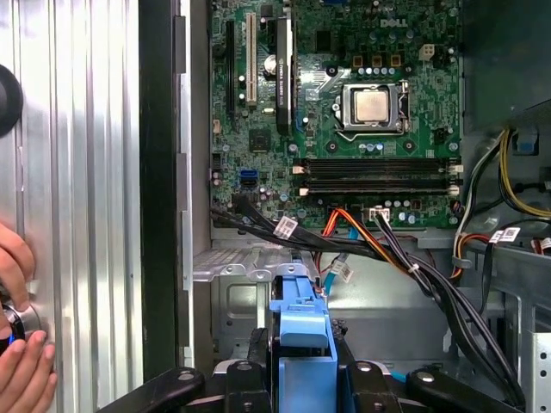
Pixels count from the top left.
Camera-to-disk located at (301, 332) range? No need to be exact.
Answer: 12 cm.
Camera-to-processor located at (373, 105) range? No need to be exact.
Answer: 33 cm.
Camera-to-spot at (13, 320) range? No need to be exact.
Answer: 35 cm.
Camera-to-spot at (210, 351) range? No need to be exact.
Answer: 33 cm.
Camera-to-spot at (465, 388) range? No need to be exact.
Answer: 10 cm.
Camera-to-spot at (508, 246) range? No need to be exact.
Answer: 26 cm.
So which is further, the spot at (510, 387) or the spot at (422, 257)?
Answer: The spot at (422, 257).
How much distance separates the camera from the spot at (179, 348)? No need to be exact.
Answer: 19 cm.
